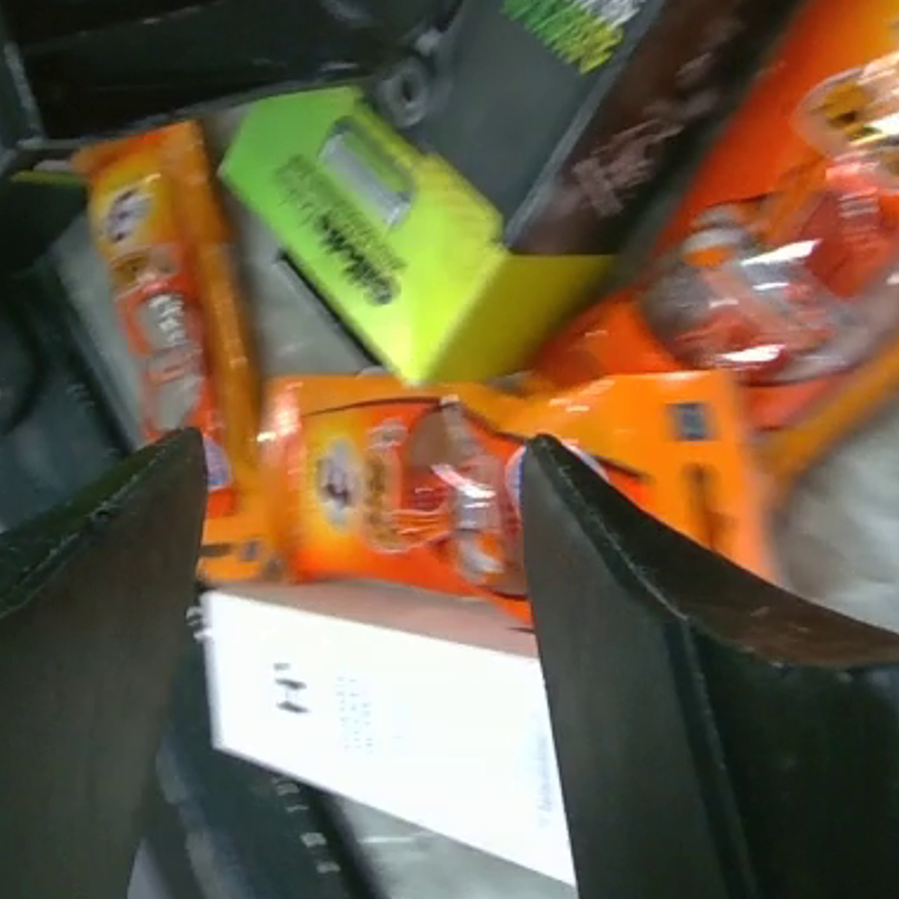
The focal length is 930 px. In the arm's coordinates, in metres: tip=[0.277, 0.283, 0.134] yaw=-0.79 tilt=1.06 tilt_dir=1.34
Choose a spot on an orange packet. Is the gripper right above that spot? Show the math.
Orange packet: at (390, 477)
Spot straight below the gripper: (638, 404)
Gap right in the image ≈ -0.092 m
Gap up in the image ≈ -0.030 m
Image right, in the arm's axes = (cos(yaw), sin(yaw)) = (cos(-0.79), sin(-0.79)) = (0.704, -0.710)
Image up, in the arm's axes = (-sin(yaw), cos(yaw)) = (0.710, 0.704)
Move = gap right × image right + gap up × image up = -0.092 × (0.704, -0.710) + (-0.030) × (0.710, 0.704) = (-0.086, 0.044) m
New position = tip + move = (0.277, 0.283) + (-0.086, 0.044) = (0.191, 0.327) m
Distance to move = √((-0.086)² + 0.044²) = 0.097 m
Lined up (within 0.02 m)? 0.097 ≥ 0.02, so no
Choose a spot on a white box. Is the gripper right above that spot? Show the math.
White box: at (390, 697)
Spot straight below the gripper: (638, 404)
Gap right in the image ≈ -0.079 m
Gap up in the image ≈ -0.092 m
Image right, in the arm's axes = (cos(yaw), sin(yaw)) = (cos(-0.79), sin(-0.79)) = (0.704, -0.710)
Image up, in the arm's axes = (-sin(yaw), cos(yaw)) = (0.710, 0.704)
Move = gap right × image right + gap up × image up = -0.079 × (0.704, -0.710) + (-0.092) × (0.710, 0.704) = (-0.121, -0.009) m
New position = tip + move = (0.277, 0.283) + (-0.121, -0.009) = (0.156, 0.274) m
Distance to move = √((-0.121)² + (-0.009)²) = 0.121 m
Lined up (within 0.02 m)? 0.121 ≥ 0.02, so no
